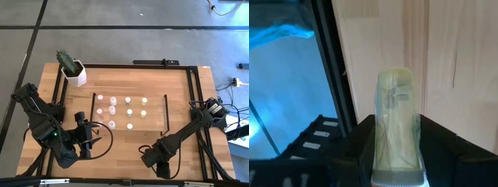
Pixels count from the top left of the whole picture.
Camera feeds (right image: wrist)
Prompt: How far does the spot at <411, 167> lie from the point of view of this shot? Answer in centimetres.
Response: ~8.7 centimetres

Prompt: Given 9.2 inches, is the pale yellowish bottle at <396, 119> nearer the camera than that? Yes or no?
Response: yes

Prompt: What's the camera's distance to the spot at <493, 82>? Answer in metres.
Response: ~0.150 metres

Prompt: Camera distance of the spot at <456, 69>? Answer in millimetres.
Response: ~157 millimetres

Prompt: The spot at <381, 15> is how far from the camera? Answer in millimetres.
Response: ~158 millimetres

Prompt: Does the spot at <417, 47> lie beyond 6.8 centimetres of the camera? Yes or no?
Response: yes

